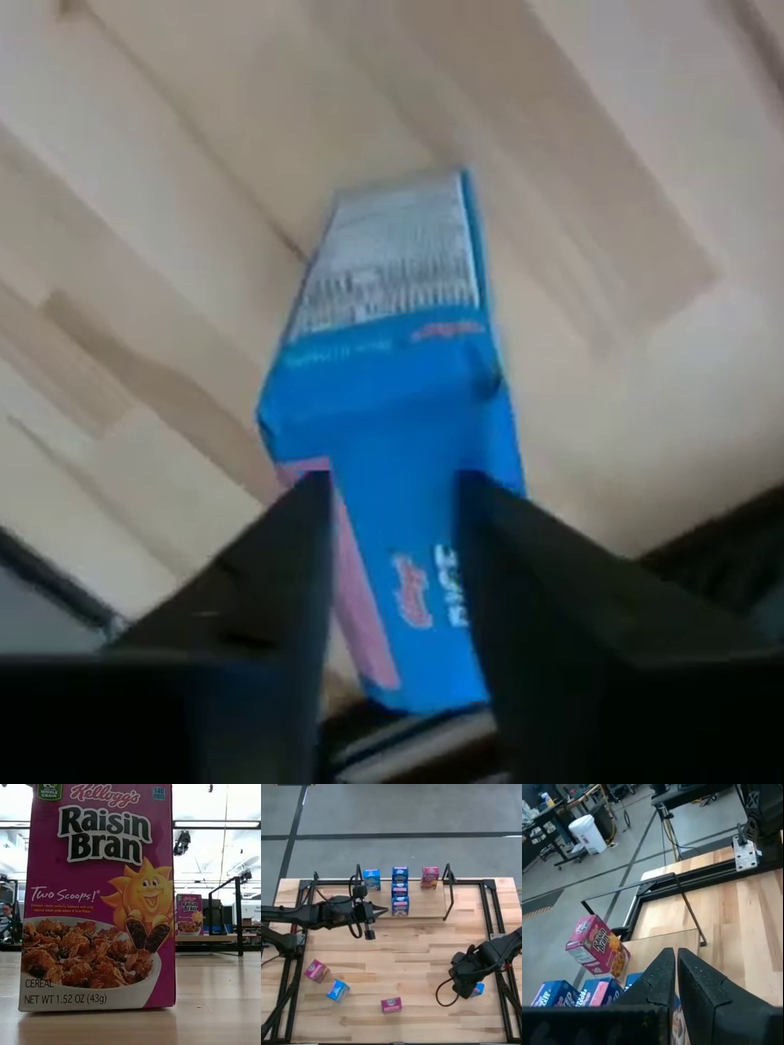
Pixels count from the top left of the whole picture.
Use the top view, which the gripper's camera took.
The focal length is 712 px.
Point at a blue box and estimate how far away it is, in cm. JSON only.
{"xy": [390, 414], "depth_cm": 10.7}
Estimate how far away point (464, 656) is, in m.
0.125
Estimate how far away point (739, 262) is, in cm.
20.9
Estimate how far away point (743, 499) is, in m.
0.249
